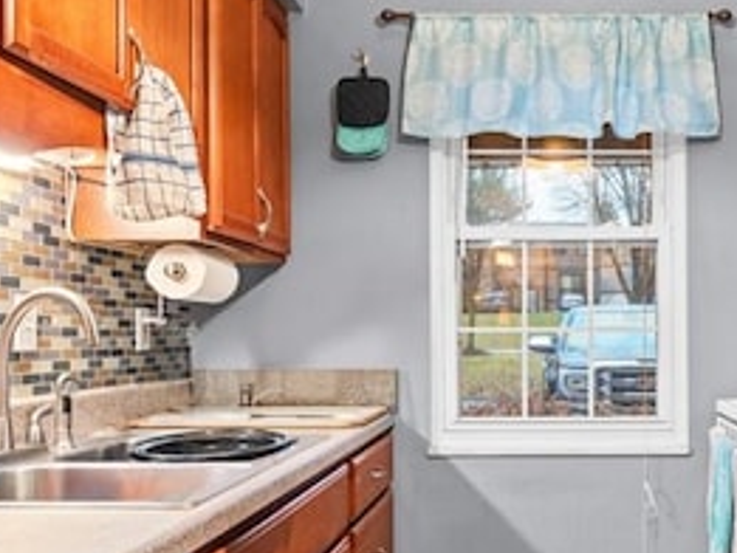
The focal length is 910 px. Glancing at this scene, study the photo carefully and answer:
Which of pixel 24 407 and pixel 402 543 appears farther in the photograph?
pixel 402 543

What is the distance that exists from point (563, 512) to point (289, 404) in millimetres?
978

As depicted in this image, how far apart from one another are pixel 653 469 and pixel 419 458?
79 cm

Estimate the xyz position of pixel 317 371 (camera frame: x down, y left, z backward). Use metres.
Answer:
(0.32, 0.16, -3.12)

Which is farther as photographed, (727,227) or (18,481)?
(727,227)

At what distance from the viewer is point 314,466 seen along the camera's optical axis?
1905 mm

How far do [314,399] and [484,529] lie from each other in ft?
2.34

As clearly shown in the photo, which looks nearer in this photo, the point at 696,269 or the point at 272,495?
the point at 272,495

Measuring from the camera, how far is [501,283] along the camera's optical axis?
3101mm

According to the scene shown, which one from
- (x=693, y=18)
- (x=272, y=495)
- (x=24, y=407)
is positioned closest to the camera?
(x=272, y=495)

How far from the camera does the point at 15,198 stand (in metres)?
2.24

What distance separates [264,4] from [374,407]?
1280 millimetres

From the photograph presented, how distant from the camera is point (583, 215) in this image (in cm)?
306

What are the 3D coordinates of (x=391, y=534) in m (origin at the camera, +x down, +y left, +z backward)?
(0.85, -0.08, -2.96)

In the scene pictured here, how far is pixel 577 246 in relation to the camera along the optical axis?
306cm

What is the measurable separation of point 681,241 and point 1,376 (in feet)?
6.70

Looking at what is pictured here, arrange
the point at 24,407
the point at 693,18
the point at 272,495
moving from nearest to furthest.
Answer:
the point at 272,495, the point at 24,407, the point at 693,18

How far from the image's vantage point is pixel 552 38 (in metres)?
2.95

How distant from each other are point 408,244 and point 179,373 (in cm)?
85

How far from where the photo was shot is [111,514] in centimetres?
132

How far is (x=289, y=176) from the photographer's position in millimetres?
3152

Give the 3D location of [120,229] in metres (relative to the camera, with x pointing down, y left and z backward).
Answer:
(-0.10, 0.58, -2.36)

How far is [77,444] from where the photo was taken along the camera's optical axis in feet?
7.44
